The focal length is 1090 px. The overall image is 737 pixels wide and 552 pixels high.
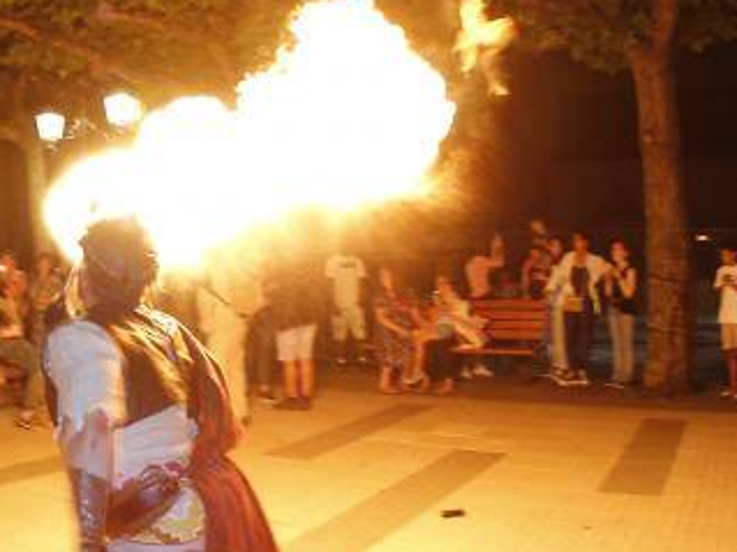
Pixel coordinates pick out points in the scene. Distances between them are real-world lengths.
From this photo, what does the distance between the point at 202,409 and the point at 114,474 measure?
1.62 feet

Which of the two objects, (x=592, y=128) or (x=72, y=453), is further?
(x=592, y=128)

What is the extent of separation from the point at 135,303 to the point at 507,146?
87.3 feet

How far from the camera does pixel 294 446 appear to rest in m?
10.1

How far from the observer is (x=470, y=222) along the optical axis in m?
24.5

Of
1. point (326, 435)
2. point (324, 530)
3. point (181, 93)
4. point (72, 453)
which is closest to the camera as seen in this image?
point (72, 453)

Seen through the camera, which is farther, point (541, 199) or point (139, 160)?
point (541, 199)

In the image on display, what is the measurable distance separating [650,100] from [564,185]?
71.0 ft

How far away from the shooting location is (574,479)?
8812 millimetres

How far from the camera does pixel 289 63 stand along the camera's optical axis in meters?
12.0

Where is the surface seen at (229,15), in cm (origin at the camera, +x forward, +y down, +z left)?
(1686, -402, 216)

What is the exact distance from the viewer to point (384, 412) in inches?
482

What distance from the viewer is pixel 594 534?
23.6ft

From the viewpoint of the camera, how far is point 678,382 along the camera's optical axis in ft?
44.2

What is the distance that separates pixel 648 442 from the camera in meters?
10.4

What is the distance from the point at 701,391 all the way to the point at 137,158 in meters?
7.61

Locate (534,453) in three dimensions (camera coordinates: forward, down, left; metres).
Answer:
(9.85, 1.56, -1.42)

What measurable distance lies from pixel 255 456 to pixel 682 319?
242 inches

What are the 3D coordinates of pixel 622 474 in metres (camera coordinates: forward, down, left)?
(8.99, 1.57, -1.96)

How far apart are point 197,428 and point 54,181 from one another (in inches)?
607

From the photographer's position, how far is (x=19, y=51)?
57.4 ft

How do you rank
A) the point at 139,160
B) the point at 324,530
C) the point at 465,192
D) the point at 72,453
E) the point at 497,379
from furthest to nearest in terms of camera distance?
the point at 465,192, the point at 497,379, the point at 139,160, the point at 324,530, the point at 72,453

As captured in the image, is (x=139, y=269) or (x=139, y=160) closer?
(x=139, y=269)
